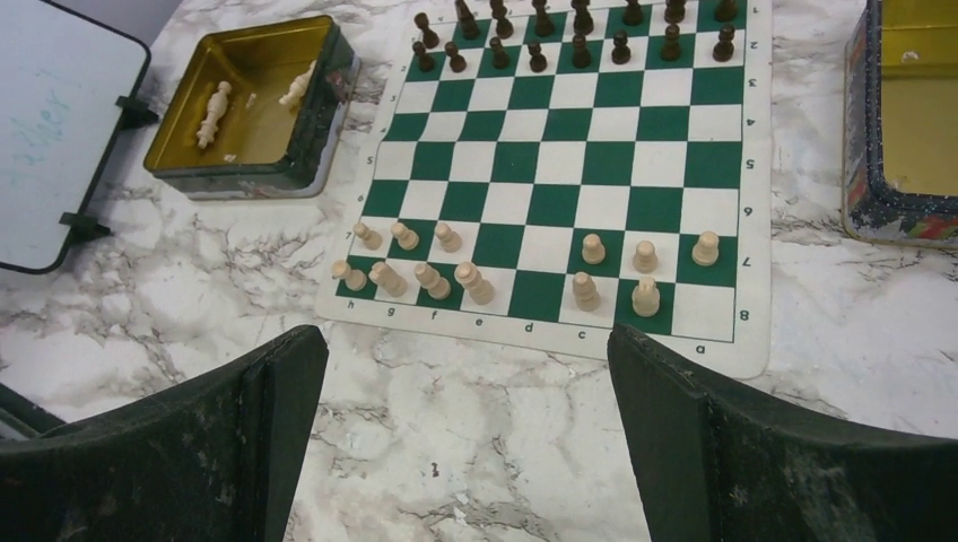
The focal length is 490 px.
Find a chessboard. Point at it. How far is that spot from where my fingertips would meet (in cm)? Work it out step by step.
Where the fingertips would meet: at (464, 336), depth ≈ 14.9 cm
Chessboard: at (560, 197), depth ≈ 37.8 cm
Forward = object depth - fingertip depth = 37.8 - 14.9 = 22.9 cm
Right of the fingertips ≈ 6.6 cm
Down from the fingertips ≈ -7.8 cm
Straight-line distance = √(forward² + right² + down²) = √(22.9² + 6.6² + (-7.8)²) = 25.1 cm
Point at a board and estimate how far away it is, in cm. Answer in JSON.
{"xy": [71, 62], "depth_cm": 53.2}
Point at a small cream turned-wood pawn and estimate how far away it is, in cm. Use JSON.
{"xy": [350, 276], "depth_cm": 39.5}
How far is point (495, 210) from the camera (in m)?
0.391
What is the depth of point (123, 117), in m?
0.553
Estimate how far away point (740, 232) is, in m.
0.329
